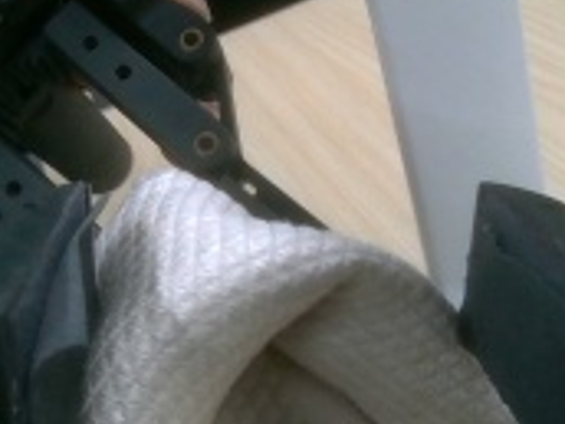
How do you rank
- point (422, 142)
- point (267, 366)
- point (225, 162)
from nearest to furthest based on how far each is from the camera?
point (267, 366) → point (225, 162) → point (422, 142)

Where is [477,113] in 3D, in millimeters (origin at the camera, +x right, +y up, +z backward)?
(51, 26, -194)

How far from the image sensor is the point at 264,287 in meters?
0.081

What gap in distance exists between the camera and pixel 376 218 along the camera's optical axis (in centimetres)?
32.8

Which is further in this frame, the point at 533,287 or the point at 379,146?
the point at 379,146

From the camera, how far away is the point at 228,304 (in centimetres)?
7.9

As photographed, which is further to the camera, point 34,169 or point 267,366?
point 34,169

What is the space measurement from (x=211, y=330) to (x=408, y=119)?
126 millimetres

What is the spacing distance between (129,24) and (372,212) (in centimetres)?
21.1

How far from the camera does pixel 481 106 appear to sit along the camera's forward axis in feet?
0.633

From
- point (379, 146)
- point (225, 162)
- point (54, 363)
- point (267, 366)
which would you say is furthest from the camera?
point (379, 146)

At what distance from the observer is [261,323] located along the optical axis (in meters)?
0.082

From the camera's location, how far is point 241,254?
0.083 meters

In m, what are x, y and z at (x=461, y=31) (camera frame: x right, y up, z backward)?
(0.045, 0.046, -0.183)

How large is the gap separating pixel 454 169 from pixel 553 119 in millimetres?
179

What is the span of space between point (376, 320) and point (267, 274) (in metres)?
0.017

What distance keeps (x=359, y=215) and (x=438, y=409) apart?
0.781 feet

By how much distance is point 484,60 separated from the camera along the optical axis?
7.39 inches

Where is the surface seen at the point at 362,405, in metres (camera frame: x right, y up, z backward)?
(0.010, -0.025, -0.096)

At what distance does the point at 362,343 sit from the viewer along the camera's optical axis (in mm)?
90

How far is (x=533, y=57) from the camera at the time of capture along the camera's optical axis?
0.399m

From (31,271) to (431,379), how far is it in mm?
52

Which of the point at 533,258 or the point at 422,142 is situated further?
the point at 422,142
